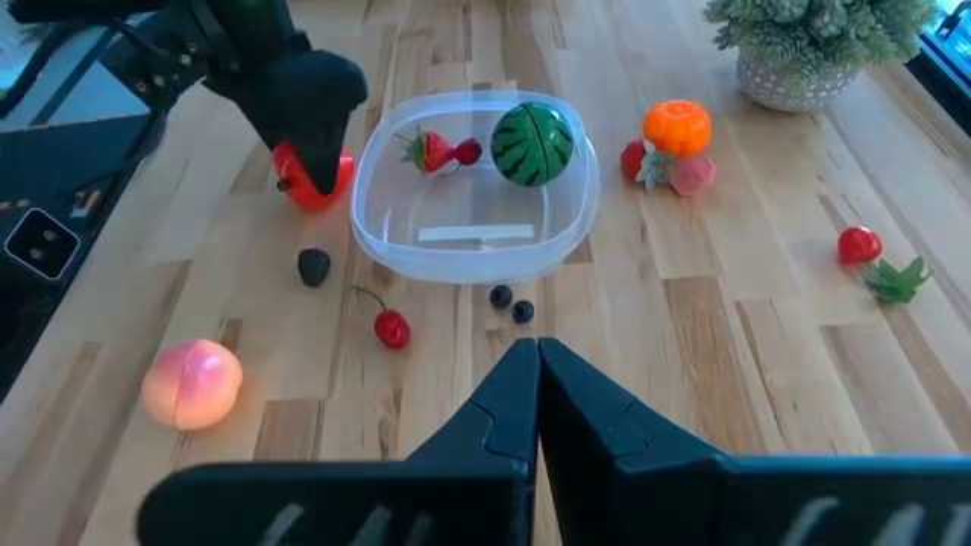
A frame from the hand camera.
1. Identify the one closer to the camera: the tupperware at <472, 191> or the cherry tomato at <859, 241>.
the cherry tomato
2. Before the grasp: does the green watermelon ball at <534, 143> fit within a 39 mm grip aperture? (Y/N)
N
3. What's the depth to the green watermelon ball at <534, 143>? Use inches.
13.5 in
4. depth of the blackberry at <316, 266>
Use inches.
14.1 in
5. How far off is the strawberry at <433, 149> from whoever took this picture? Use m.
0.379 m
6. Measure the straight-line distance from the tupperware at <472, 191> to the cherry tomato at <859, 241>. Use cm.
28.2 cm
